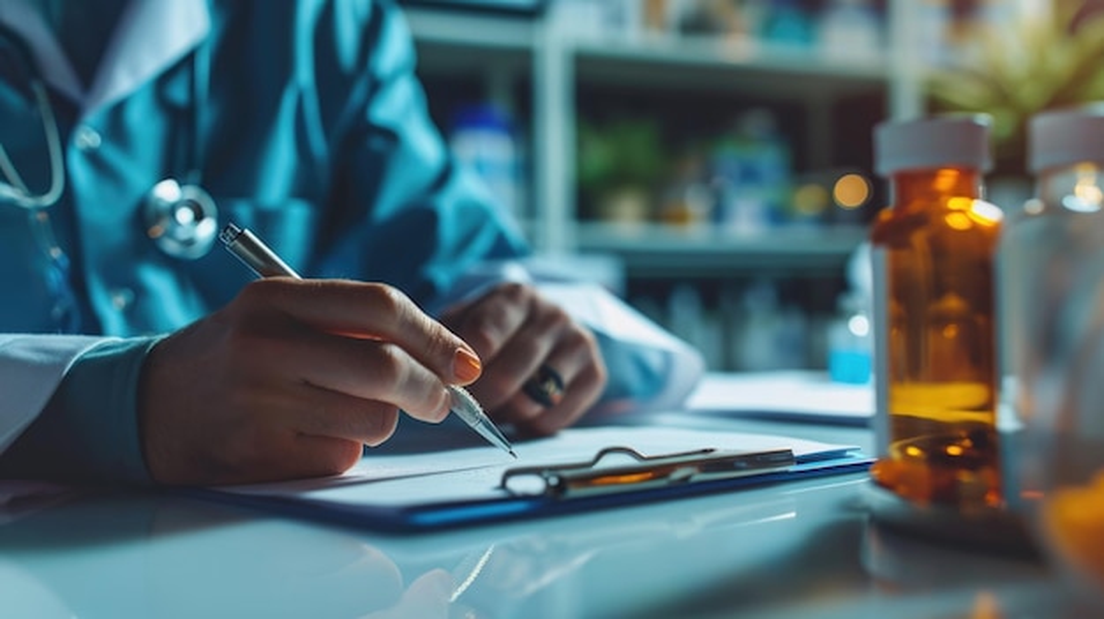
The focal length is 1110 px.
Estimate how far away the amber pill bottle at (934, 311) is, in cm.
46.3
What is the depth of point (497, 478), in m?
0.51
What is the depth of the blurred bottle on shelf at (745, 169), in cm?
252.9
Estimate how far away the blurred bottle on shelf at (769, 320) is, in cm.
257.4
